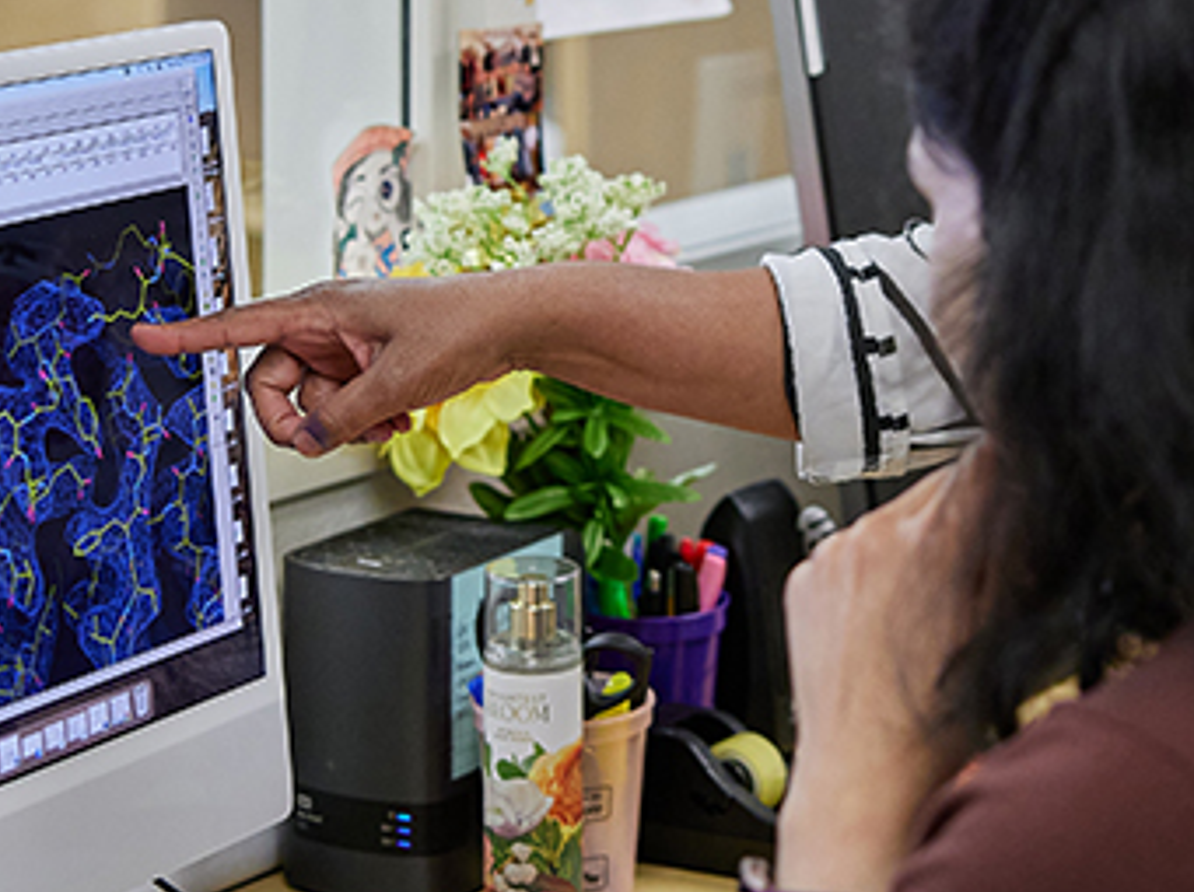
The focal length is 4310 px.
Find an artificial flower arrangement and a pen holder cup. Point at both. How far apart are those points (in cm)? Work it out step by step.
Artificial flower arrangement: pixel (544, 411), depth ≈ 256.7 cm
Pen holder cup: pixel (611, 816), depth ≈ 245.0 cm
Difference across the image ≈ 22.7 cm
Depth difference = 256.7 - 245.0 = 11.7 cm
Total distance = √(difference across the image² + depth difference²) = √(22.7² + 11.7²) = 25.5 cm
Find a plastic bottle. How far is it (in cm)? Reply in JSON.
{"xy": [530, 771], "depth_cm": 239.2}
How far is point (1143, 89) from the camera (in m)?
1.719
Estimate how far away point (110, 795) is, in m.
2.131
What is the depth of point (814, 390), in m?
2.331
